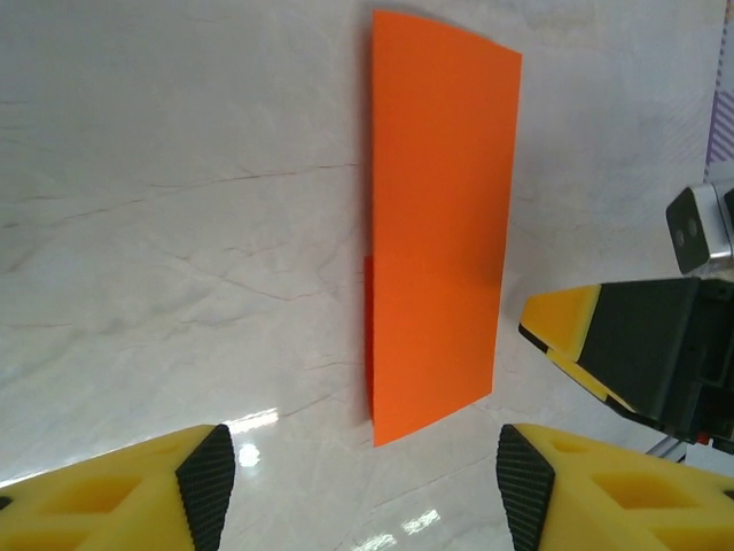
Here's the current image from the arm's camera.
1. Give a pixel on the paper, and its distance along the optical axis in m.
(x=442, y=218), 0.224 m
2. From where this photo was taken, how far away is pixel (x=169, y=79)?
0.146 m.
